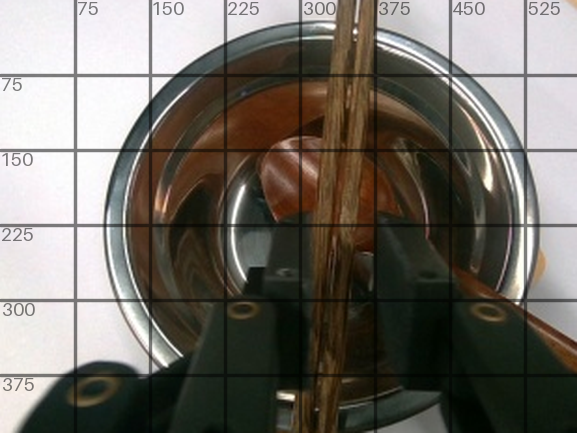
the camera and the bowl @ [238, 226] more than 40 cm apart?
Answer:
No.
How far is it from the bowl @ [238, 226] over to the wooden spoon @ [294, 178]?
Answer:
3.2 cm.
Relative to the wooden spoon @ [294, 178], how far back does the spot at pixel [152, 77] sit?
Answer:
4.3 cm.
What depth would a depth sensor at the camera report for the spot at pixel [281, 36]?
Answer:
14.9 cm.
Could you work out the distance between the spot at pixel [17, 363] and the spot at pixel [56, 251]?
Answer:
4.9 cm.
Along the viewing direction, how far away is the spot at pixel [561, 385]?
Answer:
5.0 cm.
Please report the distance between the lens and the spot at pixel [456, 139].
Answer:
14.3 cm.
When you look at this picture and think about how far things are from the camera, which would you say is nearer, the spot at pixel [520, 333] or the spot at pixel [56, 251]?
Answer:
The spot at pixel [520, 333].
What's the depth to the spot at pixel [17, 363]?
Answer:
17.3 cm.
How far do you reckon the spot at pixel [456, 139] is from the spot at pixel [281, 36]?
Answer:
7.4 cm.
